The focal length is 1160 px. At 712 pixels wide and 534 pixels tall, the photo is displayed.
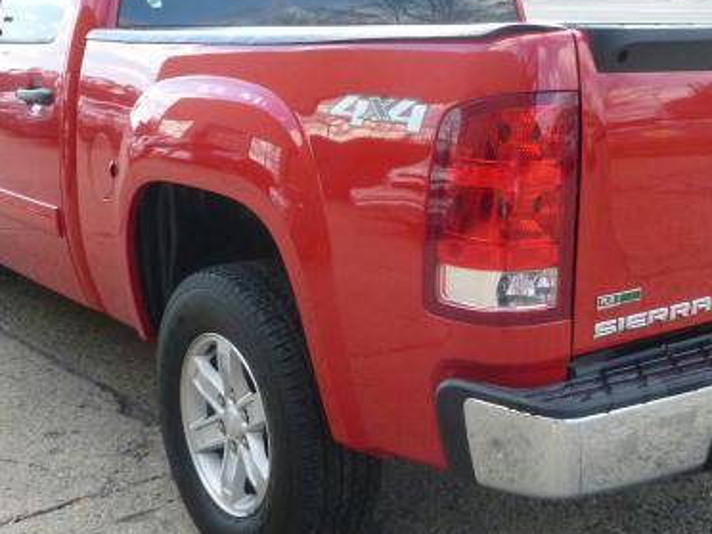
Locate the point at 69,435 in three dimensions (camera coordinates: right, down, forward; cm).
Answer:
(-99, 58, 412)

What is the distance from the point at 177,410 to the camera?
3.33 meters

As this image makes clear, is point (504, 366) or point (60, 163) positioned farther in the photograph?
point (60, 163)

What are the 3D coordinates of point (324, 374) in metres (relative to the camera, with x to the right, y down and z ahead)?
(-0.07, 0.25, 2.68)

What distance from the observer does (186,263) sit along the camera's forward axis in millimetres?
3556

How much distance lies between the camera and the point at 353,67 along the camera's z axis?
2.51 metres

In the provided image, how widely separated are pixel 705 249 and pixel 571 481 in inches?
24.2

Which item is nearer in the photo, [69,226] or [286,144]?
[286,144]

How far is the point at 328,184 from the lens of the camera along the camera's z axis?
2.56 metres

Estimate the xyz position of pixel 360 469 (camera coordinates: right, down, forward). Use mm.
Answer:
(13, 504, 2906)

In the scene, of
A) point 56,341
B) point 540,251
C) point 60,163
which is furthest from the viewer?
point 56,341

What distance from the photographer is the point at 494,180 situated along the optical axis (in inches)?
89.6

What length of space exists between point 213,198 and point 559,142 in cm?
138

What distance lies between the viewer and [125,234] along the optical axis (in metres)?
3.43

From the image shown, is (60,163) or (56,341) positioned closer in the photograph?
(60,163)

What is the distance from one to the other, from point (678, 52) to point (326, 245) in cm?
86

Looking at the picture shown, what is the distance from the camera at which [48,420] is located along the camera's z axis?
4.26m

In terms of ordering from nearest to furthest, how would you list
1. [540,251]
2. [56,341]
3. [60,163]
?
[540,251]
[60,163]
[56,341]

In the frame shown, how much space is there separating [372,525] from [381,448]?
830 mm

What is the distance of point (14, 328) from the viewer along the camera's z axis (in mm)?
5347

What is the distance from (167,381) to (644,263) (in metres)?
1.48

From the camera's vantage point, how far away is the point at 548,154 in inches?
89.1

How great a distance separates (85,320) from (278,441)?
2.82 m
